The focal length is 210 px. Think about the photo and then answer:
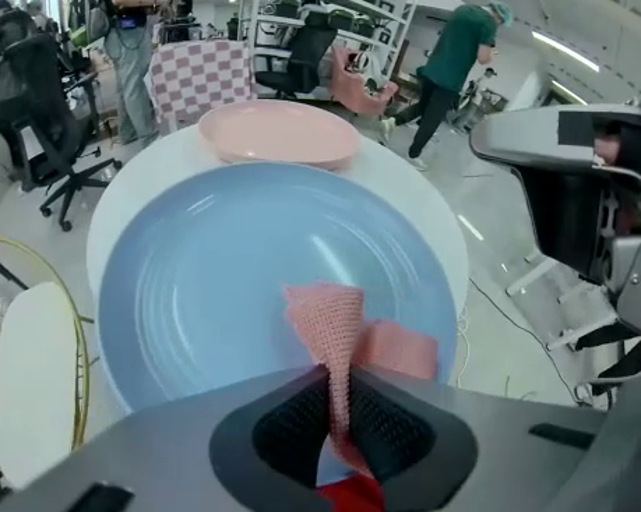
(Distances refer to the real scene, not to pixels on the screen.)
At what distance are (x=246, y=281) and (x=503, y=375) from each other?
4.493ft

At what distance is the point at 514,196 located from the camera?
2.24m

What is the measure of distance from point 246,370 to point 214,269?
8.1 cm

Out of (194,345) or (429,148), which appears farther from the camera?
(429,148)

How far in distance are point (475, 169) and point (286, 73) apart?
8.647 feet

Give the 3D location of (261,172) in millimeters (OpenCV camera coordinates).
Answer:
(-58, -82, 198)

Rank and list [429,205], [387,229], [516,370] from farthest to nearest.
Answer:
[516,370]
[429,205]
[387,229]

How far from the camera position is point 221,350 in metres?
0.13

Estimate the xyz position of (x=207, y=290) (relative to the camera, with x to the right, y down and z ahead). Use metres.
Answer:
(-0.087, 0.026, 0.152)

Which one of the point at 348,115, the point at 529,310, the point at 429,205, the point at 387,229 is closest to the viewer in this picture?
the point at 387,229

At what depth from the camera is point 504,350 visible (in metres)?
0.89

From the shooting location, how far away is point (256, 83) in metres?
1.63

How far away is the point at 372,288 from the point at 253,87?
1.75 meters

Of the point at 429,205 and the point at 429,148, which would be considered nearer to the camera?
the point at 429,205

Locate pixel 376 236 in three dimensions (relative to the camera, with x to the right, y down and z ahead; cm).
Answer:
(5.5, -1.9, 20.2)

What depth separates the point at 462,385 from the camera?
0.77 meters

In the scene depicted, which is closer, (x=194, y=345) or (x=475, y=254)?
(x=194, y=345)

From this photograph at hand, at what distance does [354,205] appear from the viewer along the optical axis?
208 mm

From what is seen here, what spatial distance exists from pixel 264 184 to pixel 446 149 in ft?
10.91

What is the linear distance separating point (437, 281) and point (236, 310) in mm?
171

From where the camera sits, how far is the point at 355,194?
0.21 meters

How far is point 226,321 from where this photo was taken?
0.470 feet

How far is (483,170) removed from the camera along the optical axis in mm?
2453
